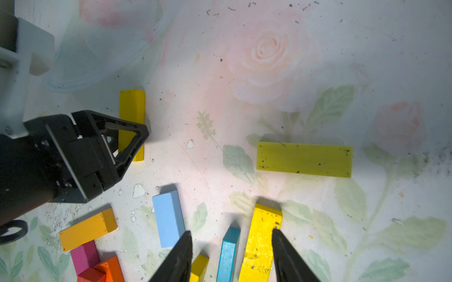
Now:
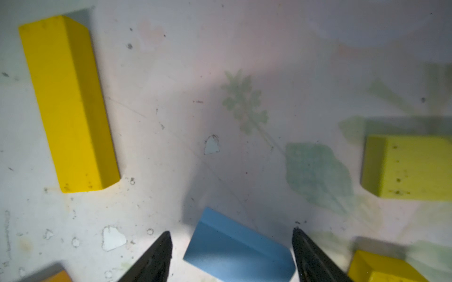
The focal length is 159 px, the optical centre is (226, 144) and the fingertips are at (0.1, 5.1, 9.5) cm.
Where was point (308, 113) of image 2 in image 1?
[233, 131]
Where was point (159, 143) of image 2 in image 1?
[167, 142]
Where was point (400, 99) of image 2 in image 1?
[272, 127]
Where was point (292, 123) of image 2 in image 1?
[226, 135]
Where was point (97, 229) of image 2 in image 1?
[132, 185]
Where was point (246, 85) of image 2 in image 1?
[207, 117]
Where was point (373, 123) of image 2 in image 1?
[261, 137]
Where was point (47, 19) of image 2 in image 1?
[131, 89]
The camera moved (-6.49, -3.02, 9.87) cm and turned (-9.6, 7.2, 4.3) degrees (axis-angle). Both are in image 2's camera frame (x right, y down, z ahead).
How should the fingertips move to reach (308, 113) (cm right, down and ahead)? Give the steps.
Match in image 1: (233, 131)
Lens distortion: small
With the camera's turn undone = (233, 131) rotated by (9.6, -7.2, -4.3) degrees = (211, 104)
Shift in x = 211 − 308 = -97 px
Pixels from centre = 211 − 226 = -15 px
Depth = (focal length × move right − pixels from centre × move ahead) / shift = (159 × (-6.49) − (-15) × 9.87) / (-97) = (-1031.91 − (-148.05)) / (-97) = -883.86 / (-97) = 9.1 cm
Right of the camera ≈ 4.7 cm
Down from the camera ≈ -1.6 cm
From the fingertips = (right, down, depth) − fingertips = (4.7, -1.6, 9.1) − (0.1, 5.1, 9.5) = (4.6, -6.7, -0.4) cm
Between the fingers? no
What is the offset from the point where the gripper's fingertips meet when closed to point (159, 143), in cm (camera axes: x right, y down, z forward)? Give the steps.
Match in image 1: (167, 142)
Lens distortion: small
With the camera's turn undone = (167, 142) rotated by (9.6, -7.2, -4.3) degrees = (141, 120)
Shift in y = 120 − 143 = -23 px
Pixels from centre = 120 − 144 = -24 px
Depth = (focal length × move down − pixels from centre × move ahead) / shift = (159 × (-3.02) − (-24) × 9.87) / (-23) = (-480.18 − (-236.88)) / (-23) = -243.3 / (-23) = 10.6 cm
Right of the camera = (x − centre x) × depth / focal length = (159 − 226) × 10.6 / 159 = -4.5 cm
Down from the camera = (y − centre y) × depth / focal length = (143 − 144) × 10.6 / 159 = -0.1 cm
From the fingertips = (right, down, depth) − fingertips = (-4.5, -0.1, 10.6) − (0.1, 5.1, 9.5) = (-4.6, -5.2, 1.1) cm
Between the fingers? no
